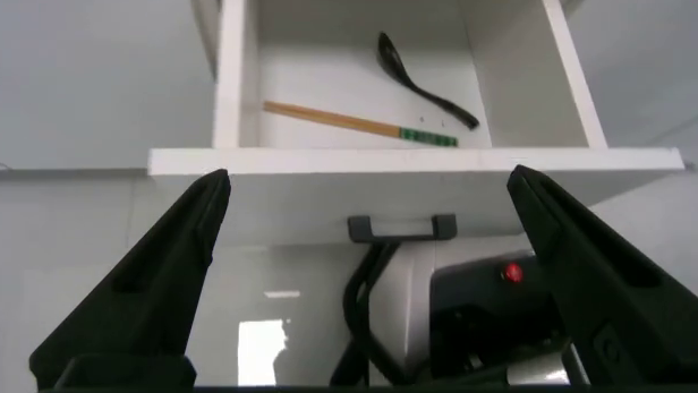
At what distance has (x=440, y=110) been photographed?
46.2 centimetres

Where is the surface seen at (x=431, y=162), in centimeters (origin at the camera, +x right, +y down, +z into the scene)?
(5.4, -2.3, 24.7)

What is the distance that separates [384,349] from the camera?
0.521m

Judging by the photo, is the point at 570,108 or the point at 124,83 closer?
the point at 570,108

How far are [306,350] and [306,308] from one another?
0.270ft

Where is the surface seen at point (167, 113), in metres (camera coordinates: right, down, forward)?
(-0.230, -0.105, 0.467)

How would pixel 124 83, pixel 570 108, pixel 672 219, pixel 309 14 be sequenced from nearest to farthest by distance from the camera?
pixel 570 108
pixel 124 83
pixel 309 14
pixel 672 219

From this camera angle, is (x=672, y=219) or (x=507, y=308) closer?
(x=507, y=308)

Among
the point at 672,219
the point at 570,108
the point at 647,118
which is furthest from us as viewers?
the point at 672,219

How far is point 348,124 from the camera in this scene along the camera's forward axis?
0.435 m

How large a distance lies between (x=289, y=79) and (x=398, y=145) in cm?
15.1

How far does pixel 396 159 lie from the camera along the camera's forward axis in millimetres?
244

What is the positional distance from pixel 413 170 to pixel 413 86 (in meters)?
0.252

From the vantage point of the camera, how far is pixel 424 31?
19.49 inches

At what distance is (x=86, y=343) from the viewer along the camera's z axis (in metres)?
0.067

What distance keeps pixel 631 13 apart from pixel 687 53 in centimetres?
16.2

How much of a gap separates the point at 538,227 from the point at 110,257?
77.7 cm

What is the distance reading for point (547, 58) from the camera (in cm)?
36.3

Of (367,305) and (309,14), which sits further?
(367,305)

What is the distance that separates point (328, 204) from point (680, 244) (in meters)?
0.997

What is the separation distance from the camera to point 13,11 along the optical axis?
31.2 cm

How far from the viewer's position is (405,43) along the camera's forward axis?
48.5cm

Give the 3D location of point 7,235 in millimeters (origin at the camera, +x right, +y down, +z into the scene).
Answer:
(-644, 73, 685)
